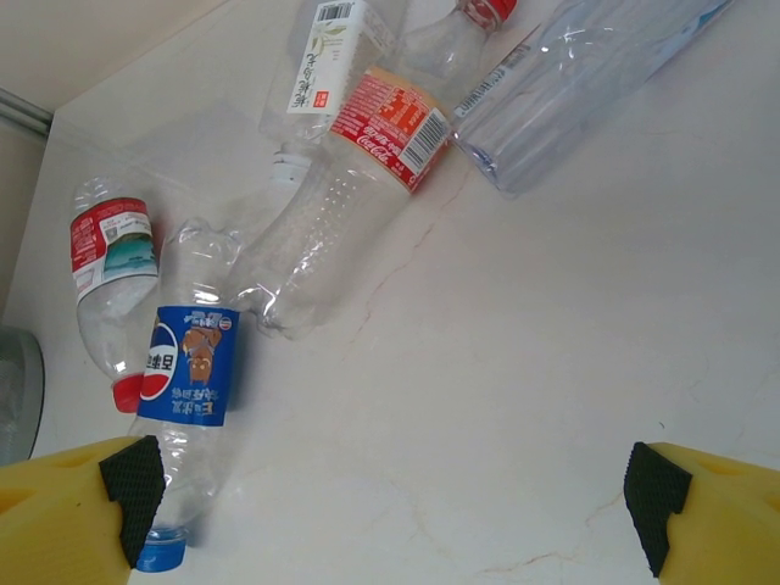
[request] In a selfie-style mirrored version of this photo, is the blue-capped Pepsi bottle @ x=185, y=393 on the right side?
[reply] yes
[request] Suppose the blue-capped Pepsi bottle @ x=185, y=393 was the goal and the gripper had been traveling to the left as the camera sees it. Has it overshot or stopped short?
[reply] stopped short
